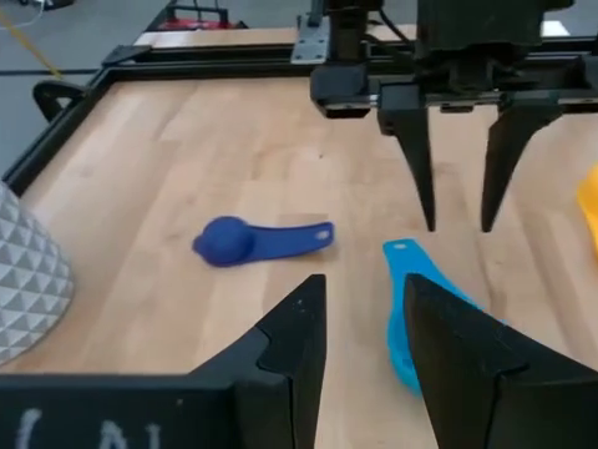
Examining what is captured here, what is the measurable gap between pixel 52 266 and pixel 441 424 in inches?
13.79

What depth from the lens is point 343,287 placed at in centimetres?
34.4

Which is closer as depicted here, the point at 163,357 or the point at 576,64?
the point at 576,64

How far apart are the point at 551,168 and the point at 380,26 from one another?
388 mm

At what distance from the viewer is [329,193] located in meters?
0.426

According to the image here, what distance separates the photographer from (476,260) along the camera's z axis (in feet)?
1.142

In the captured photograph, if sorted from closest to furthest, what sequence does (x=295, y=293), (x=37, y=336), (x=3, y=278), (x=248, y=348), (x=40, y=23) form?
(x=248, y=348) → (x=295, y=293) → (x=3, y=278) → (x=37, y=336) → (x=40, y=23)

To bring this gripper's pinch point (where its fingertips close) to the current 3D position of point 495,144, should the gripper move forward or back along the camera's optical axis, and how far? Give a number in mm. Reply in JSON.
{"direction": "forward", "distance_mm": 118}

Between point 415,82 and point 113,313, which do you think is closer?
point 415,82

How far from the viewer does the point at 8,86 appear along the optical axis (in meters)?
2.592

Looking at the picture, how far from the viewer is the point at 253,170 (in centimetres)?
46.6

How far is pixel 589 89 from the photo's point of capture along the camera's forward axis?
0.646ft

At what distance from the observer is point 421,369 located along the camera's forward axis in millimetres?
88

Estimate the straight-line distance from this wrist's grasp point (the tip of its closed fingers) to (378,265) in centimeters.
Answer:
25.3

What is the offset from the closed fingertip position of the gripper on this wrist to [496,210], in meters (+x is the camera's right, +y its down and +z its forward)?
(0.101, -0.029, 0.125)

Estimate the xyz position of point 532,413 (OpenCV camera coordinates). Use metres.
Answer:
(0.029, 0.023, 0.047)

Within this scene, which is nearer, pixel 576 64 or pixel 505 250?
pixel 576 64

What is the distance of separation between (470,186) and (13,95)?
291.1cm

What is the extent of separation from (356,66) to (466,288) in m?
0.206

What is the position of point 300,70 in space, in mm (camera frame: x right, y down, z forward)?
(4, -227, 598)

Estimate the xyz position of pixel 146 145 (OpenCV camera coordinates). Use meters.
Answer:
(-0.190, -0.099, 0.520)

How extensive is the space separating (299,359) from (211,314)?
0.285m

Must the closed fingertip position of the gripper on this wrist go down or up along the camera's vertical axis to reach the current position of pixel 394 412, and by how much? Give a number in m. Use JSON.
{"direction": "down", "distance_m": 0.108}

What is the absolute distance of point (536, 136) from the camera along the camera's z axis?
45.8 cm

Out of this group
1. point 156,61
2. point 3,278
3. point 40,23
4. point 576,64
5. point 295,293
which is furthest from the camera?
point 40,23

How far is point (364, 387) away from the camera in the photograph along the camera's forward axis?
11.16 inches

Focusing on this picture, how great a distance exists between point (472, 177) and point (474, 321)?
0.387 metres
